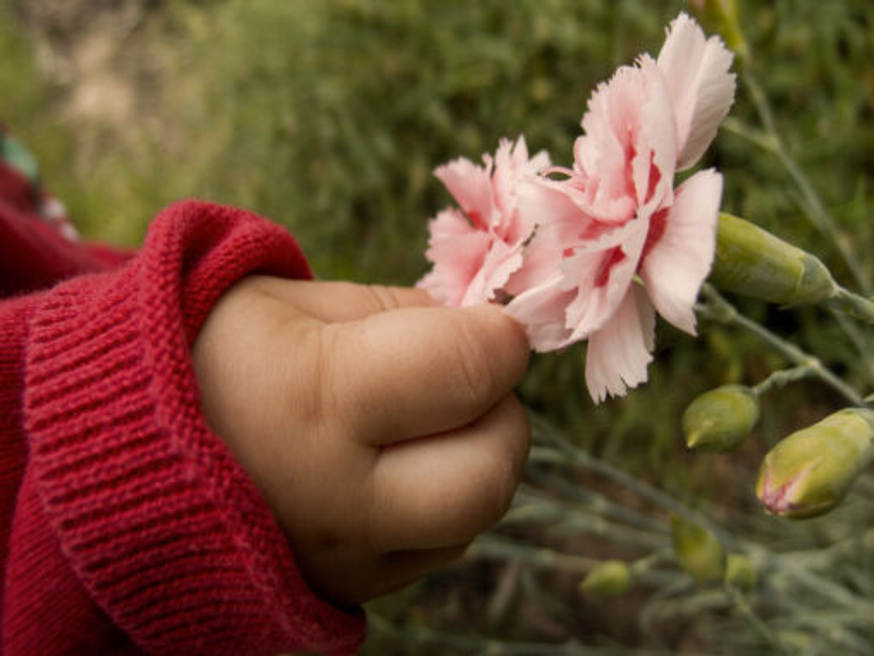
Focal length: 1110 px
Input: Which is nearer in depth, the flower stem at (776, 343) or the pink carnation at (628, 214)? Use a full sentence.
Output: Comparing how far the flower stem at (776, 343) and the pink carnation at (628, 214) are from the camera, the nearer is the pink carnation.
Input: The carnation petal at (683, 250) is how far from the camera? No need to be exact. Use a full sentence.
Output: The picture puts the carnation petal at (683, 250) at a depth of 5 in.
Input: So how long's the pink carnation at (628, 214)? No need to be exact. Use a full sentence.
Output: Measured along its longest side, the pink carnation at (628, 214) is about 2 in.
